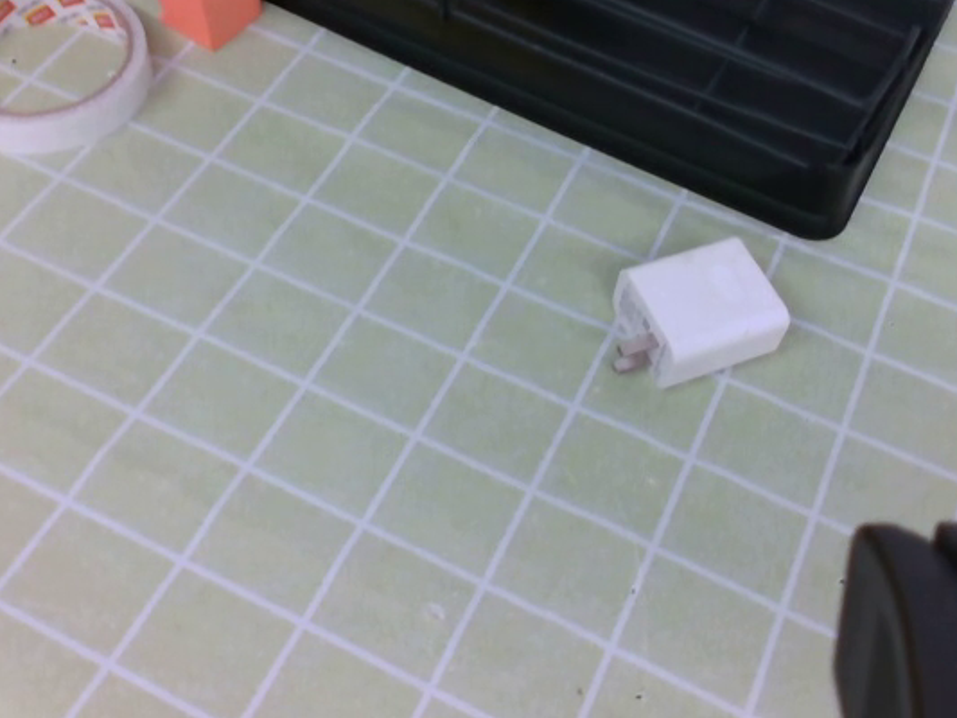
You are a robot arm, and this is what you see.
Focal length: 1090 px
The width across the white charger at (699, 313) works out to 7 centimeters.
